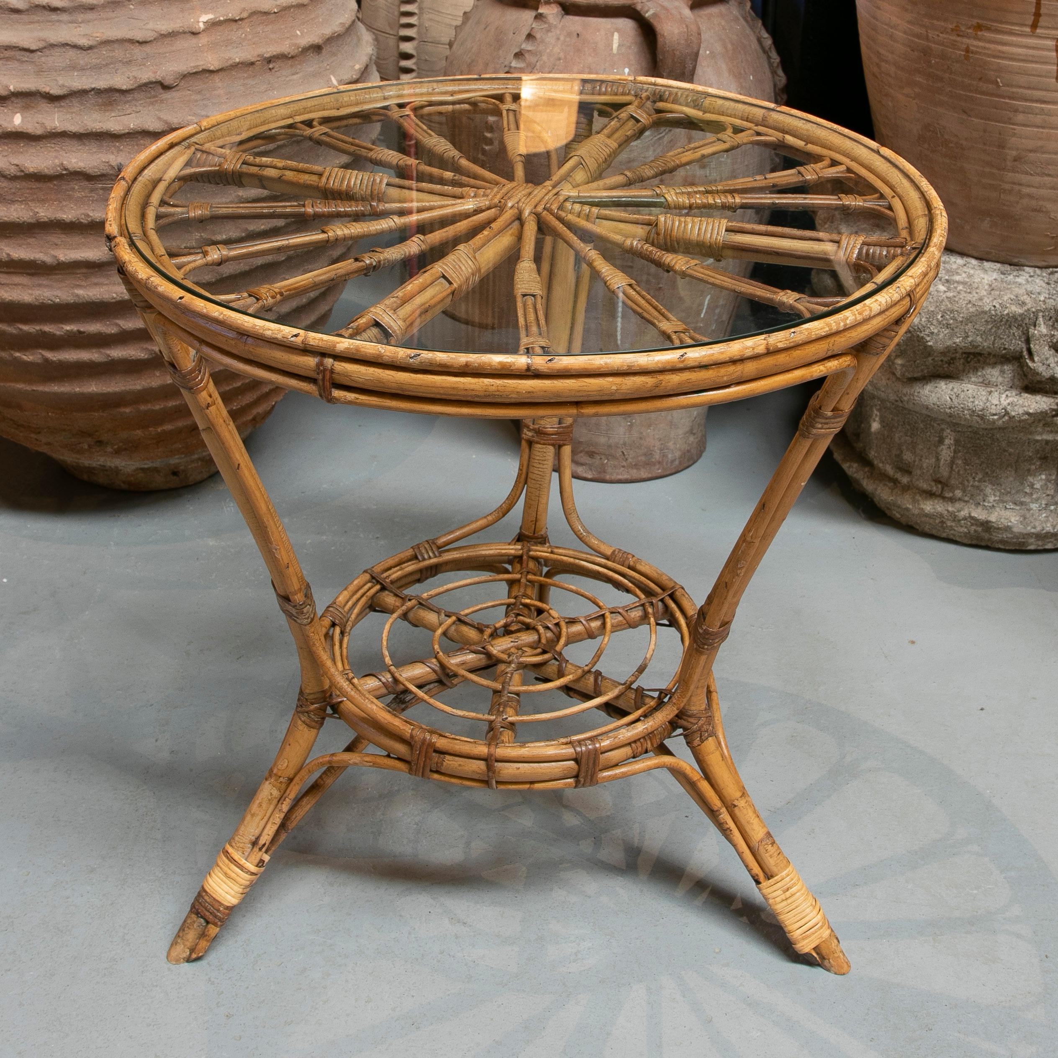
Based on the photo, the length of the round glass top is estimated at 0.6 meters.
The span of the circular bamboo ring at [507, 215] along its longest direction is 0.6 meters.
